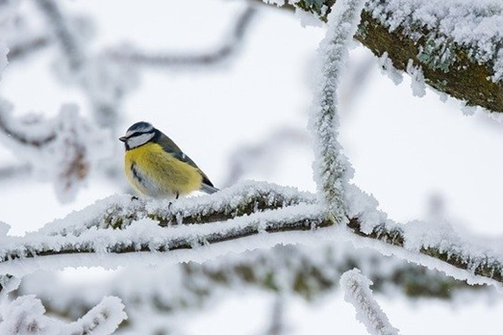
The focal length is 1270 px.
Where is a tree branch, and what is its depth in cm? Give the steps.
Position in the image: (231, 229)
Edges: (4, 241), (500, 256)
Apparent span = √((500 − 4)² + (256 − 241)²) = 496 px
Real span ≈ 45.0 cm
Depth = focal length × real span ÷ apparent span = 1270 × 45.0 ÷ 496 = 115.2 cm
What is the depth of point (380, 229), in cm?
112.1
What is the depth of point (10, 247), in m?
1.153
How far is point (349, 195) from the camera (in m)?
1.110
